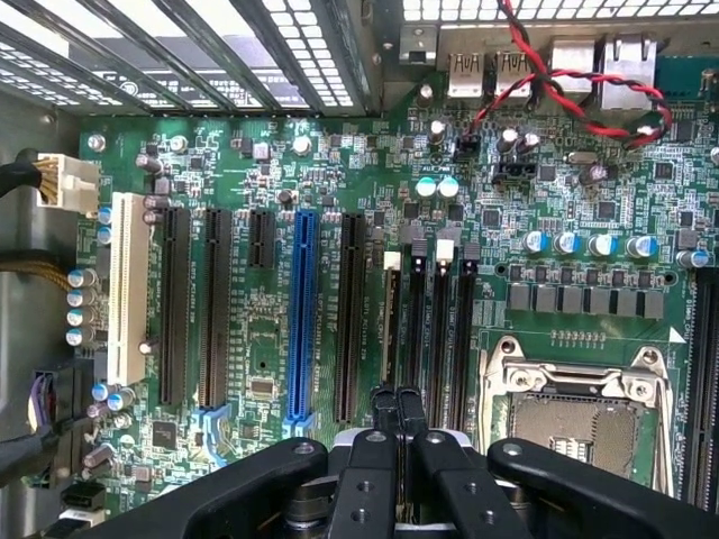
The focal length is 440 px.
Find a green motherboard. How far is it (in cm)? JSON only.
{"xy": [570, 362], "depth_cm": 18.3}
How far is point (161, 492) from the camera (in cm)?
21.0
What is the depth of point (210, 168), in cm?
20.2
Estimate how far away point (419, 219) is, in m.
0.190
